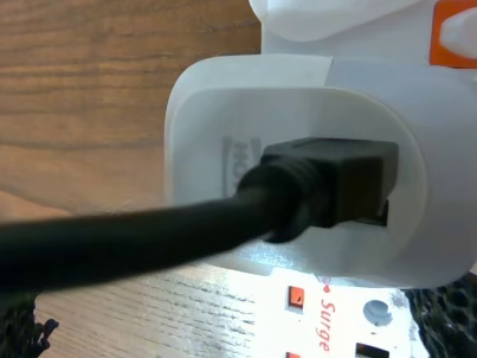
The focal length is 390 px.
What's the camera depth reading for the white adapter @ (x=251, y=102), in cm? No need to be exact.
8
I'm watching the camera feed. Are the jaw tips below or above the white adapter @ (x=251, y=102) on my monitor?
below
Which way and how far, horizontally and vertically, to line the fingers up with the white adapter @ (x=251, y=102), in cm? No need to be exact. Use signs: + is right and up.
(+1, +5)
